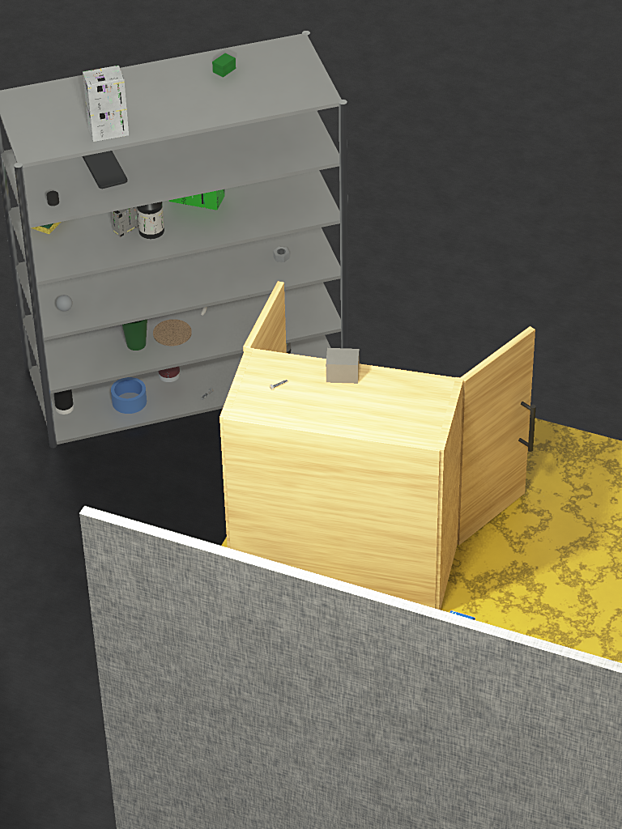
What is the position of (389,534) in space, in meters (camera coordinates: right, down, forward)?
(0.155, 0.237, 4.754)

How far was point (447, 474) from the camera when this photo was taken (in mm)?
4680

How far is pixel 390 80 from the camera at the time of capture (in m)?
7.677

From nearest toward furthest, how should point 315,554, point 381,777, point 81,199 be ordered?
point 381,777
point 315,554
point 81,199

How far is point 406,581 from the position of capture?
4837 millimetres

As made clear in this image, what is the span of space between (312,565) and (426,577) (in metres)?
0.235

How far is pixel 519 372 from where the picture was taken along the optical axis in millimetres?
4855

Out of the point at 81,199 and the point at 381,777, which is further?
the point at 81,199

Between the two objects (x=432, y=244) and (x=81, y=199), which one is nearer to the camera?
(x=81, y=199)

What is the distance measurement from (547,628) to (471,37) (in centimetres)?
340.9

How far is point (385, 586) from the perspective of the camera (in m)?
4.861

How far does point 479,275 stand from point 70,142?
5.046 feet

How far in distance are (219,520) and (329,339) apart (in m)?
0.758

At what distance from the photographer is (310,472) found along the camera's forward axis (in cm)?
468.6

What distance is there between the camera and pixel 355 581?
4872mm

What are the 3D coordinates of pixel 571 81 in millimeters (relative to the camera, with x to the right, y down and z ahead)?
(825, -1056, 7658)

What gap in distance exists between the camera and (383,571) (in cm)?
483.3

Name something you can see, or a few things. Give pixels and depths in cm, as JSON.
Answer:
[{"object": "block", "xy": [342, 365], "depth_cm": 467.7}]
